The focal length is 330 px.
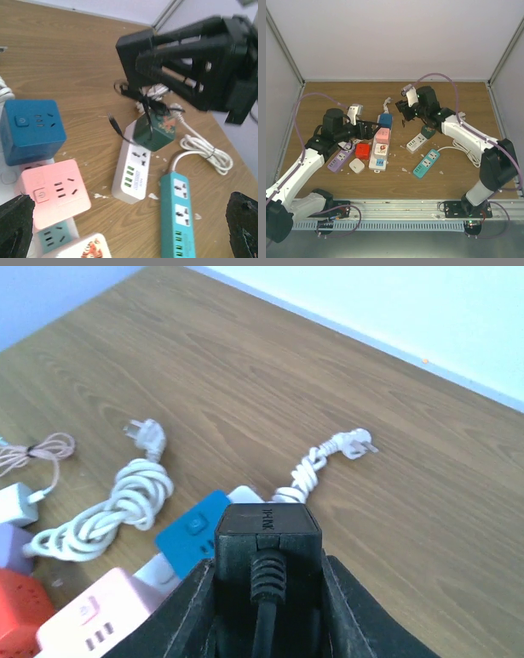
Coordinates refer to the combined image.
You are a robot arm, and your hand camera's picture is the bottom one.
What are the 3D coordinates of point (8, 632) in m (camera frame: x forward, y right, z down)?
(0.232, -0.176, 0.118)

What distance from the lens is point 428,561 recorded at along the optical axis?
288 mm

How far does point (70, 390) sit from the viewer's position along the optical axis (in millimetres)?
446

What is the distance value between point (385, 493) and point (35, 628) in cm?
31.6

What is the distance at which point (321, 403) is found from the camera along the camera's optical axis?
394 millimetres

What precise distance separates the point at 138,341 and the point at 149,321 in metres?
0.048

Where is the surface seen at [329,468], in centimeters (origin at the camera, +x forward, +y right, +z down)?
(34.7, 7.1, 0.7)

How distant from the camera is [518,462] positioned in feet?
1.086

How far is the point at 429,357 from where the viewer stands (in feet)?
1.386

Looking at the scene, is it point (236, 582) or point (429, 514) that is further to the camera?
point (429, 514)

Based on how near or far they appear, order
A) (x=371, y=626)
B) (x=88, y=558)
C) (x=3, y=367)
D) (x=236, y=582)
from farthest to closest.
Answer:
(x=3, y=367) > (x=88, y=558) > (x=236, y=582) > (x=371, y=626)

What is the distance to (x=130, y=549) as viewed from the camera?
319mm

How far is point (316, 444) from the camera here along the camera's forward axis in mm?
365

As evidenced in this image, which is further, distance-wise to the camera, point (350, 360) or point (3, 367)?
point (3, 367)

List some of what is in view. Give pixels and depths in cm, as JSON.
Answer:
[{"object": "boxy black plug", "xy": [266, 530], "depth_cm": 8.4}, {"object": "wooden table", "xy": [333, 384], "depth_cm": 40.9}]

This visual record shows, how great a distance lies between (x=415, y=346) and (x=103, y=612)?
44.4 cm

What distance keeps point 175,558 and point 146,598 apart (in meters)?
0.030

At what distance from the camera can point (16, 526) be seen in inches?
12.91
